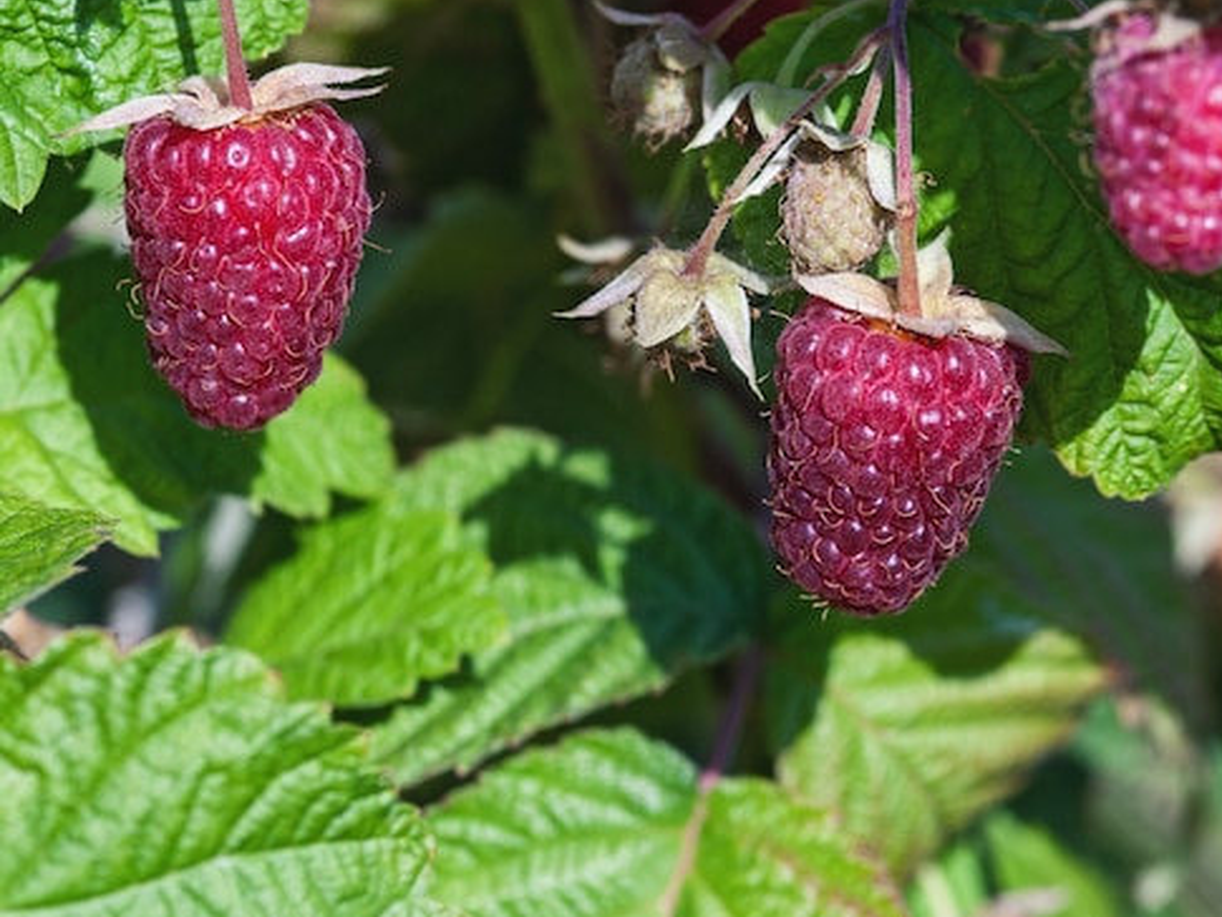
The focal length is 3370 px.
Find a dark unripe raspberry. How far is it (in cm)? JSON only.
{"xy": [245, 255], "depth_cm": 25.9}
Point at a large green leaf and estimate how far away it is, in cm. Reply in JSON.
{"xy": [1082, 270], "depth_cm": 26.8}
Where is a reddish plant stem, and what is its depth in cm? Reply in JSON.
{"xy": [905, 144], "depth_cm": 25.6}
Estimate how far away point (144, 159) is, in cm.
25.7
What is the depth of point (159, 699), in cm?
26.8
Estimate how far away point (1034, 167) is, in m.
0.27
